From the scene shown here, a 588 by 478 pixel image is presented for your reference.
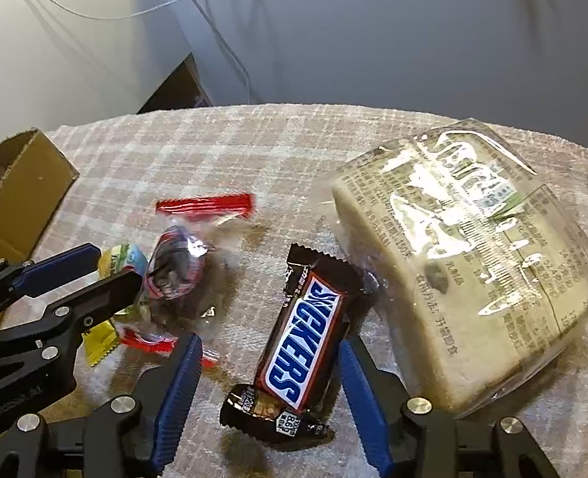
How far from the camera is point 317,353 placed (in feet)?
0.39

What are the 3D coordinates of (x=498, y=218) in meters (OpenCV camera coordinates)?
(0.072, -0.008, 0.100)

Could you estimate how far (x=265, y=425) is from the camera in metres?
0.11

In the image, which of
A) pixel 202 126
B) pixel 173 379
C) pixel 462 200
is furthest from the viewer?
pixel 202 126

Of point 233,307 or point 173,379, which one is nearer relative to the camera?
point 173,379

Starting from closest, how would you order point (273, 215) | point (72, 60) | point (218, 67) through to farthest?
point (273, 215) < point (72, 60) < point (218, 67)

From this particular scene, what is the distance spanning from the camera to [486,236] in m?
0.10

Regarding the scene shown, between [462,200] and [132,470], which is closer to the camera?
[132,470]

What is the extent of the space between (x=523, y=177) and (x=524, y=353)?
66mm

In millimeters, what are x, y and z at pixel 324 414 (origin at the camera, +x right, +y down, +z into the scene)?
(14, 71, 121)

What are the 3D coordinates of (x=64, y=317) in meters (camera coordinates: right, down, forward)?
(-0.094, 0.031, 0.109)

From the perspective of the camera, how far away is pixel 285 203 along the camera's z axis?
7.19 inches

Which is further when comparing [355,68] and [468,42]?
[355,68]

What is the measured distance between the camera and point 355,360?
9.8 centimetres

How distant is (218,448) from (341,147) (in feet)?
0.57

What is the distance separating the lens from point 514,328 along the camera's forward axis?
82mm

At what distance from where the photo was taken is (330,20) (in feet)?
1.70

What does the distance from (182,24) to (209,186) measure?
2.063 feet

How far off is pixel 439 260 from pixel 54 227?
29.1cm

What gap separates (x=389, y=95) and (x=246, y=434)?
2.172 feet

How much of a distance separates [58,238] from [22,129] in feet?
0.99

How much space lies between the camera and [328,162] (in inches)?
7.52

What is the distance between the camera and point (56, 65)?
379mm
